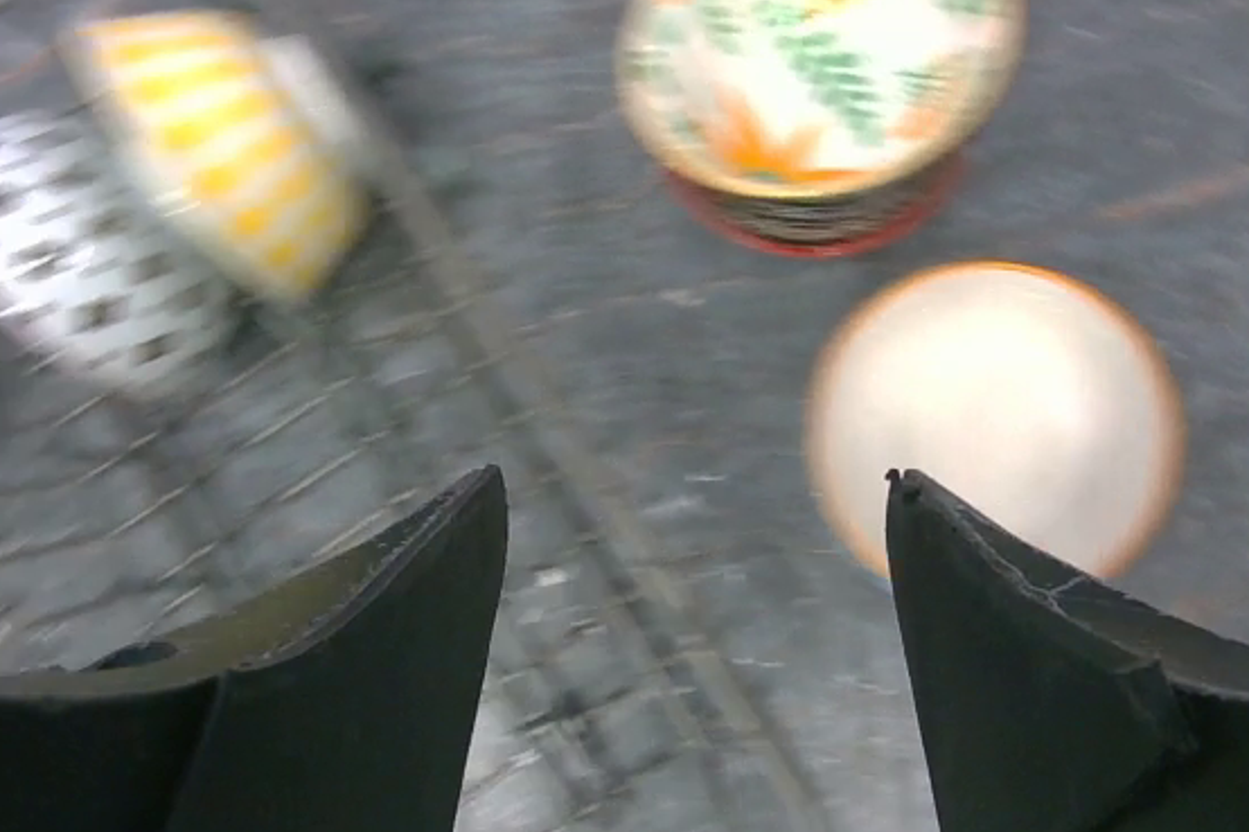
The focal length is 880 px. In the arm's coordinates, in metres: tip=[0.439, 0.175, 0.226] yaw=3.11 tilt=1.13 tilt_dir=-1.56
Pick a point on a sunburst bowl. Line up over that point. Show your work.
Sunburst bowl: pixel (812, 48)
Where the gripper would land: (735, 567)
Gap right in the image ~ 0.033 m
Gap up in the image ~ 0.189 m
Image right, in the arm's axes = (cos(yaw), sin(yaw)) = (cos(3.11), sin(3.11)) = (-1.000, 0.032)
Image up, in the arm's axes = (-sin(yaw), cos(yaw)) = (-0.032, -1.000)
Move = gap right * image right + gap up * image up = 0.033 * (-1.000, 0.032) + 0.189 * (-0.032, -1.000) = (-0.039, -0.188) m
Target = tip + move = (0.439, 0.175) + (-0.039, -0.188) = (0.400, -0.013) m
Length of the move = sqrt((-0.039)**2 + (-0.188)**2) = 0.192 m
Lined up before moving (within 0.02 m)? 0.192 >= 0.02, so no
